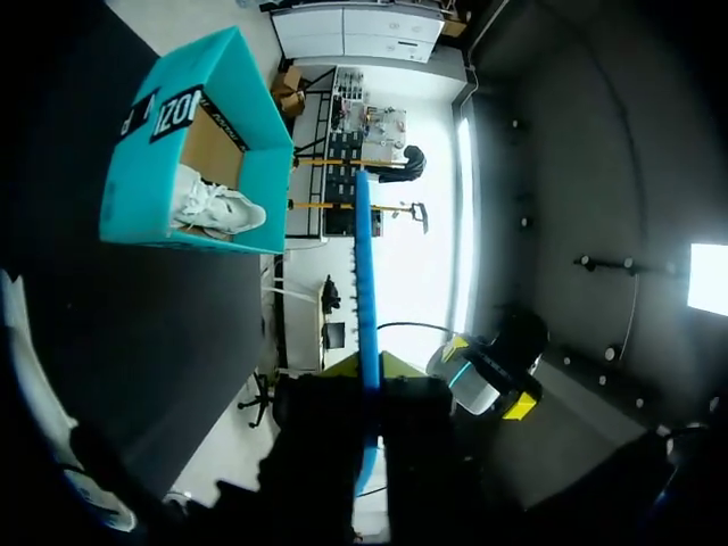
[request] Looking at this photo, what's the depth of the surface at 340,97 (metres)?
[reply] about 2.52 m
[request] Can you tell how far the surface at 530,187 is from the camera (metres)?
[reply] about 2.57 m
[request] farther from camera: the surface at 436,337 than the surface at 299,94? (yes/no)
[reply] yes
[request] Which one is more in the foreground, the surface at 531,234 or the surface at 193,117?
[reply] the surface at 193,117
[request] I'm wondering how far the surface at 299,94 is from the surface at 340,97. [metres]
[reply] about 0.59 m
